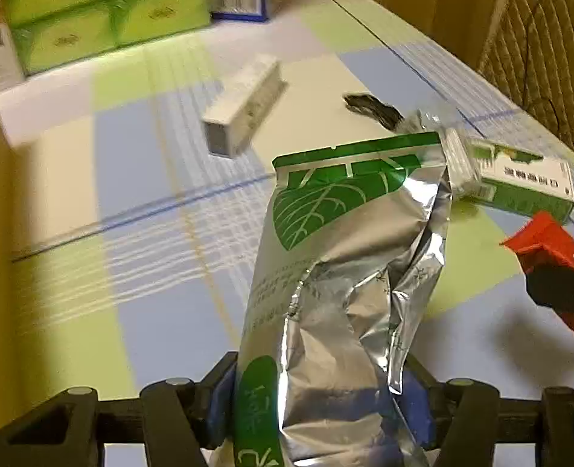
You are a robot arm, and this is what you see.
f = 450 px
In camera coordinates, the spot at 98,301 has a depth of 0.30 m.
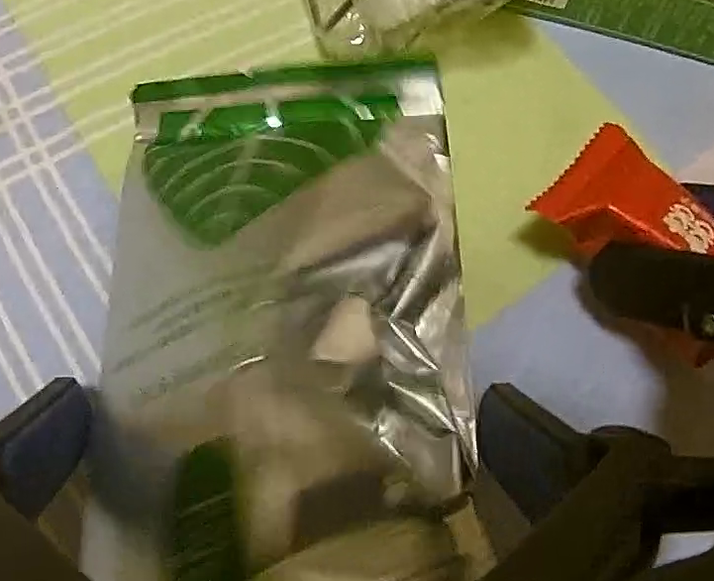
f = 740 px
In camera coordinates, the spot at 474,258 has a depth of 0.20 m.
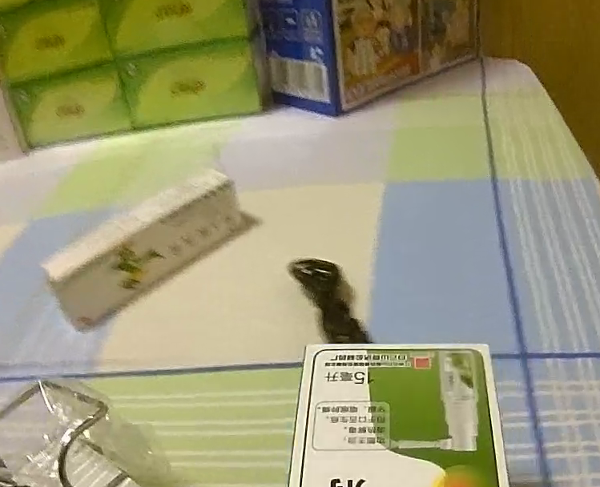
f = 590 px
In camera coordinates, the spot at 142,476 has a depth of 0.19 m.
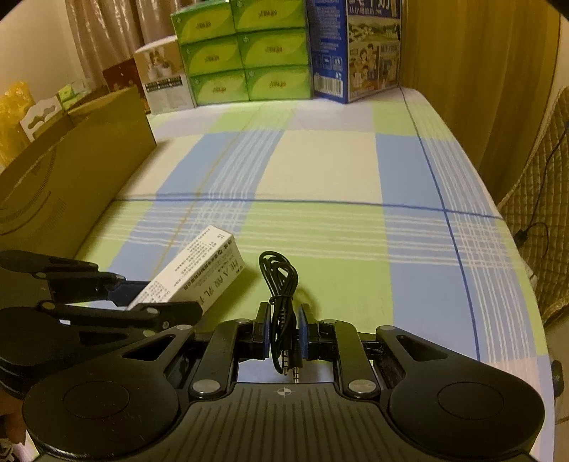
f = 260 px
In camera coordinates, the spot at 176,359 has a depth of 0.07 m.
